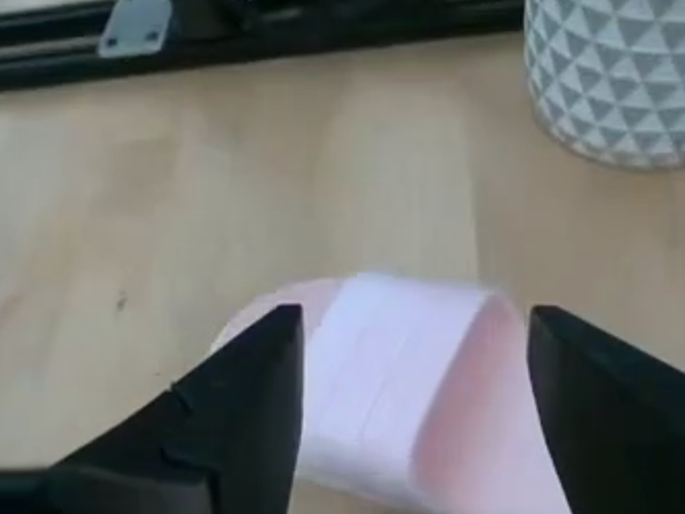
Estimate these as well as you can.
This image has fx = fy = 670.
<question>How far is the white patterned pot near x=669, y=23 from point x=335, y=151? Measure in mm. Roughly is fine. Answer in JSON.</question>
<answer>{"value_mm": 208}</answer>
